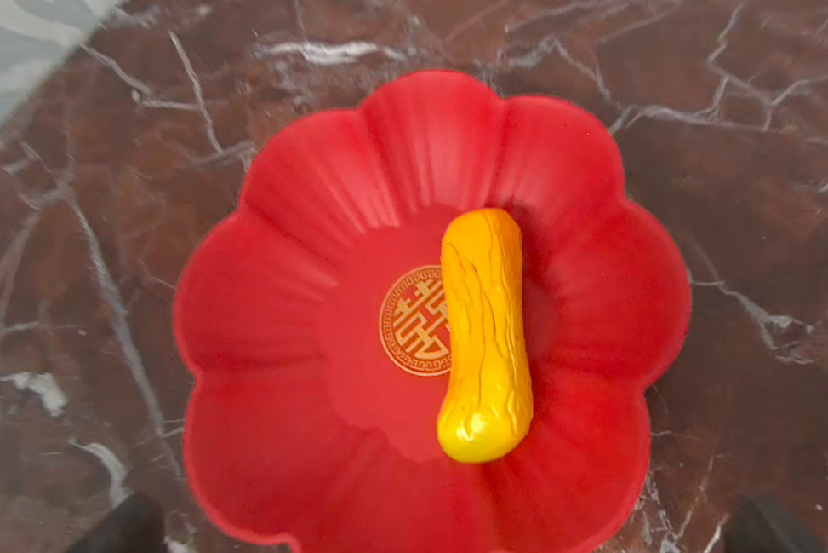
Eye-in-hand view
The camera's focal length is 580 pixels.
Operator: Fingertip proximity: the red scalloped fruit bowl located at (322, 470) or the yellow fruit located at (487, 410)? Answer in a sentence.
Robot: Checking the red scalloped fruit bowl against the yellow fruit, the one nearer my gripper is the yellow fruit.
